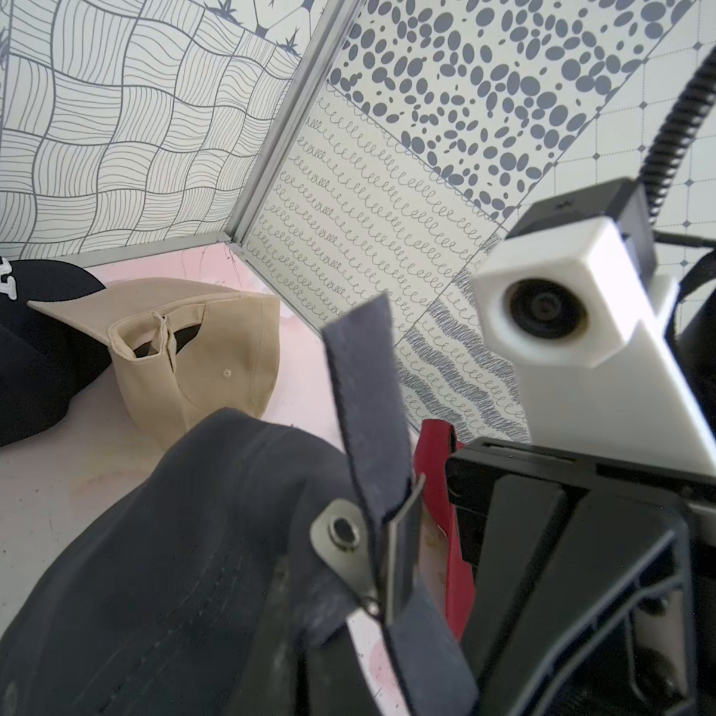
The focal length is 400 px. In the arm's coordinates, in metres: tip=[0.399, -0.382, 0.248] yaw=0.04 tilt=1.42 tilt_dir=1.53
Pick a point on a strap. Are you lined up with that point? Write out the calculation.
Strap: pixel (361, 383)
Where the gripper would land if lowered straight down: (301, 575)
Offset right in the image ≈ -0.017 m, ignoring height (the point only appears right of the landing spot because of the viewpoint)
Offset up in the image ≈ 0.004 m
Image right, in the arm's axes = (cos(yaw), sin(yaw)) = (cos(0.04), sin(0.04)) = (0.999, 0.040)
Image up, in the arm's axes = (-sin(yaw), cos(yaw)) = (-0.040, 0.999)
Move = offset right * image right + offset up * image up = -0.017 * (0.999, 0.040) + 0.004 * (-0.040, 0.999) = (-0.017, 0.003) m
Target = tip + move = (0.399, -0.382) + (-0.017, 0.003) = (0.382, -0.379) m
Distance to move = sqrt((-0.017)^2 + 0.003^2) = 0.017 m
Lined up (within 0.02 m)? 0.017 < 0.02, so yes
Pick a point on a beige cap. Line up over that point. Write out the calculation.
Beige cap: pixel (194, 354)
Where the gripper would land if lowered straight down: (301, 575)
Offset right in the image ≈ -0.024 m
Offset up in the image ≈ 0.272 m
Image right, in the arm's axes = (cos(yaw), sin(yaw)) = (cos(0.04), sin(0.04)) = (0.999, 0.040)
Image up, in the arm's axes = (-sin(yaw), cos(yaw)) = (-0.040, 0.999)
Move = offset right * image right + offset up * image up = -0.024 * (0.999, 0.040) + 0.272 * (-0.040, 0.999) = (-0.035, 0.271) m
Target = tip + move = (0.399, -0.382) + (-0.035, 0.271) = (0.364, -0.111) m
Distance to move = sqrt((-0.035)^2 + 0.271^2) = 0.273 m
Lined up to begin with (within 0.02 m)? 0.273 >= 0.02, so no
